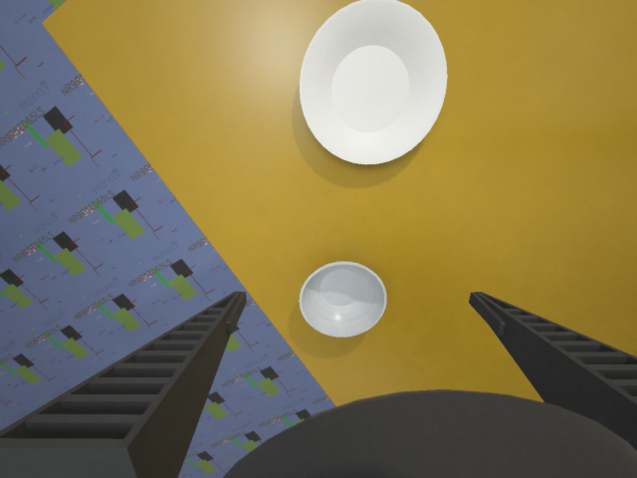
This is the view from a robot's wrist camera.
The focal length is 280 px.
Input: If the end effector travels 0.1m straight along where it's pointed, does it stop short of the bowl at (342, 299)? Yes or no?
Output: yes
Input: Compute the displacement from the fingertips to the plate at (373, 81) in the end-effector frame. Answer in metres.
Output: right 0.037m / up 0.129m / forward 0.205m
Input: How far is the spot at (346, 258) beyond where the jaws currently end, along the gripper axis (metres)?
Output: 0.211m
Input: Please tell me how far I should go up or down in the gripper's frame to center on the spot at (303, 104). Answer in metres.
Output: up 0.106m
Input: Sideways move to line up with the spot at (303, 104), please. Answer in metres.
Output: left 0.036m
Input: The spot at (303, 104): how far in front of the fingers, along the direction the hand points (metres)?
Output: 0.190m
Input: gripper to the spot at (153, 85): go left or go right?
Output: left
